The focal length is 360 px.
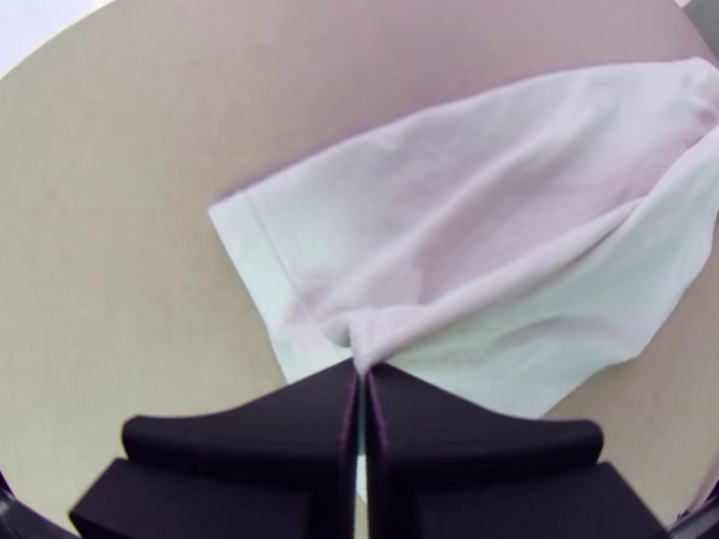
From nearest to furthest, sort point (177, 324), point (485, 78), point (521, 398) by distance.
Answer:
point (177, 324) → point (521, 398) → point (485, 78)

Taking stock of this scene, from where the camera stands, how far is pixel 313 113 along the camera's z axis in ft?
0.647

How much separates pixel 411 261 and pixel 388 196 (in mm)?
38

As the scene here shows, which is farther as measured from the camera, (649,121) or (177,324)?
(649,121)

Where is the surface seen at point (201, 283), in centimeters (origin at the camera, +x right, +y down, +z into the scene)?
(-8.5, 0.8, 17.9)

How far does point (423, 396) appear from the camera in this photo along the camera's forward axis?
7.0cm

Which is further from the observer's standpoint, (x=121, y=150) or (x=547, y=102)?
(x=547, y=102)

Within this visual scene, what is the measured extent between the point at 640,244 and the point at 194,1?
389mm

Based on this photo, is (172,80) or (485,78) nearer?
(172,80)

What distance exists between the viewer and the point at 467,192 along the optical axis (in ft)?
0.638

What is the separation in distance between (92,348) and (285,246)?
136mm

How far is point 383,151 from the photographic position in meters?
0.195

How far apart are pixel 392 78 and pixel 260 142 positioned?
95 mm

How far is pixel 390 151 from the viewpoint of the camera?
0.641 ft

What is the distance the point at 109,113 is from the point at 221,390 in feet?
0.653

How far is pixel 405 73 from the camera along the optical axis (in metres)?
0.208

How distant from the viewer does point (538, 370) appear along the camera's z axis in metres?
0.196

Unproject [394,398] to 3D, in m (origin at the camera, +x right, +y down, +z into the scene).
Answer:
(0.007, 0.026, 0.069)

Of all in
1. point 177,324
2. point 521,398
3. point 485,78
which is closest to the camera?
point 177,324

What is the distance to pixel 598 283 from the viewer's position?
7.73 inches

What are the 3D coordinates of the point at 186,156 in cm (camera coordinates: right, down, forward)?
(-10.2, -6.7, 18.5)

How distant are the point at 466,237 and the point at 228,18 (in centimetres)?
22.9

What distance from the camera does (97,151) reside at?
178 millimetres
